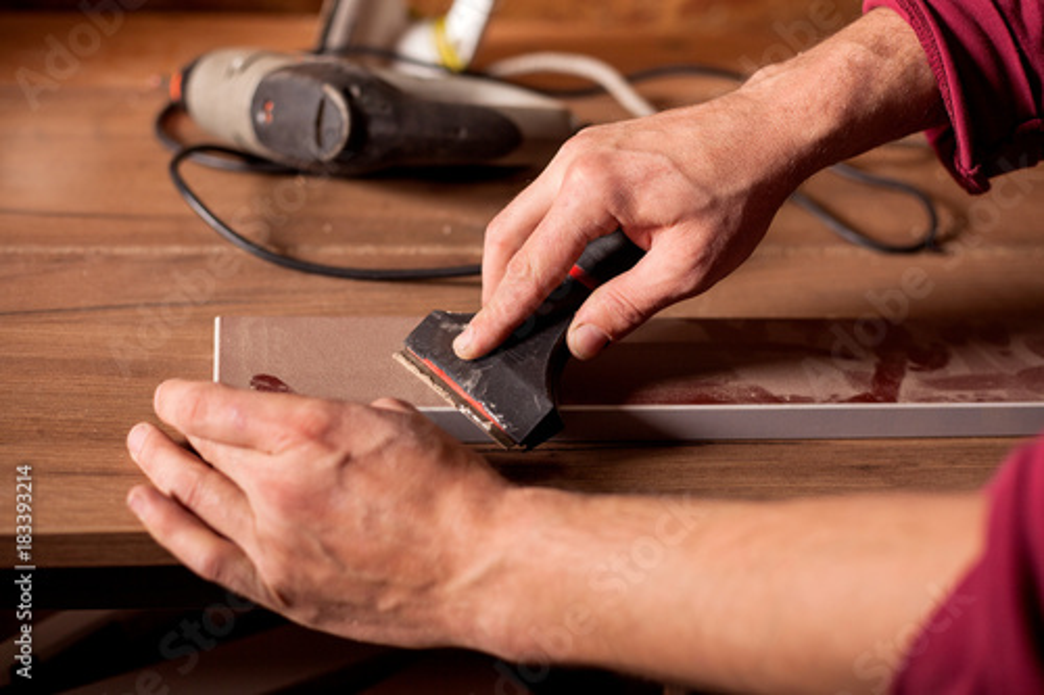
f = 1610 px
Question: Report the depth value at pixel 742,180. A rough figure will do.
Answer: 0.90 m

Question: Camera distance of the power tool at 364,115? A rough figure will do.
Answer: 1.05 m

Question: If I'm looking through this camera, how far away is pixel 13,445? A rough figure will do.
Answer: 0.85 m

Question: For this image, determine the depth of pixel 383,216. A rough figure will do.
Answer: 1.07 m

